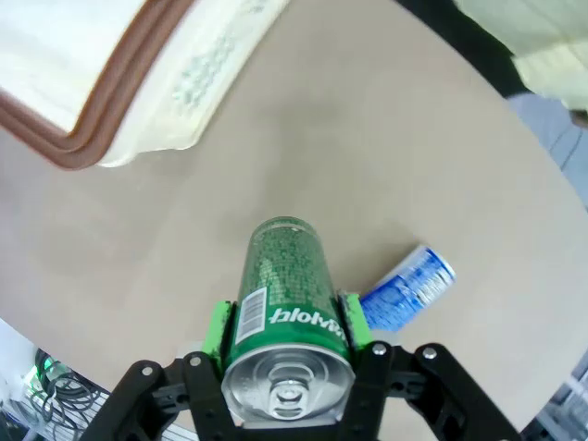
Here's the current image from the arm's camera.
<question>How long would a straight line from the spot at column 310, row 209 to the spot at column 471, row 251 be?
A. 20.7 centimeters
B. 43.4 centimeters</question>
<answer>A</answer>
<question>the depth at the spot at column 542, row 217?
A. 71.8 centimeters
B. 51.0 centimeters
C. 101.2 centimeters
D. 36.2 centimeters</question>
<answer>D</answer>
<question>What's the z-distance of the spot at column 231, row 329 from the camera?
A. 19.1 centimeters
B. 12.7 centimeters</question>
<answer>B</answer>
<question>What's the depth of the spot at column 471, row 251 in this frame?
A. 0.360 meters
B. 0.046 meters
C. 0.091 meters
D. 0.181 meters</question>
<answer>A</answer>
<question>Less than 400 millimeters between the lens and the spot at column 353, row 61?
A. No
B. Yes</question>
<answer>B</answer>
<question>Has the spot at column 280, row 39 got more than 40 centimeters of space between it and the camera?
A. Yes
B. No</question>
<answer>B</answer>
